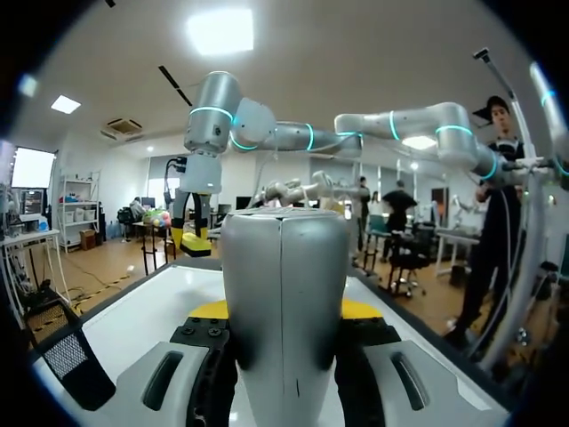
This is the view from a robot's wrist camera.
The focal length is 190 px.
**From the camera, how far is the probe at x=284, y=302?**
2.5 in

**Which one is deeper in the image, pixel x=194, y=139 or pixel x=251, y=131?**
pixel x=251, y=131

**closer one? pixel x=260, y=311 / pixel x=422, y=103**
pixel x=260, y=311

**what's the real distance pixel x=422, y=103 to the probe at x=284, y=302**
127.4 in

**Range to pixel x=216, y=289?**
16.3 in

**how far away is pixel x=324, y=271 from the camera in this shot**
2.6 in

